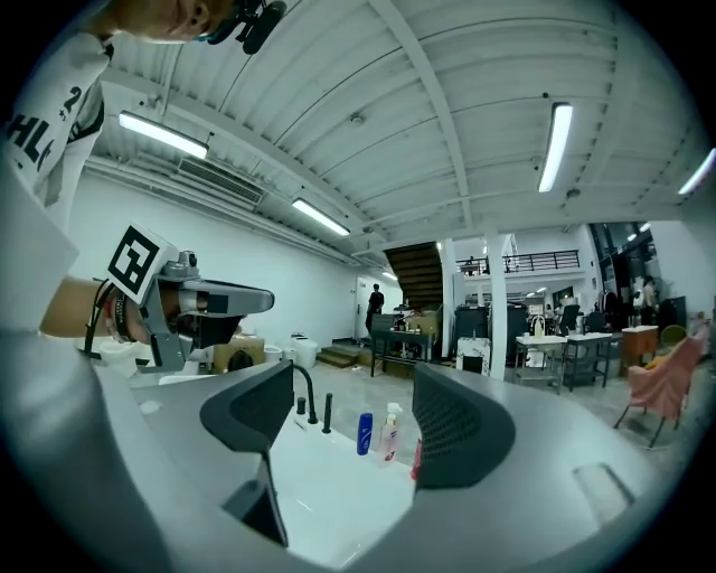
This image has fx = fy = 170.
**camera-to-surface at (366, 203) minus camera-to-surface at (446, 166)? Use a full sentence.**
The offset in depth of the surface at (366, 203) relative to the surface at (446, 166) is 0.90 meters.

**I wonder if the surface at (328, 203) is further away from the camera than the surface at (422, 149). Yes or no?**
yes

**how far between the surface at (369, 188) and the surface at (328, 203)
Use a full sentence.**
Taking depth into account, the surface at (369, 188) and the surface at (328, 203) are 0.73 meters apart.

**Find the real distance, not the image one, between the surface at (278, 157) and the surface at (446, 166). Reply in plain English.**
Straight-line distance, the surface at (278, 157) to the surface at (446, 166): 1.94 meters.

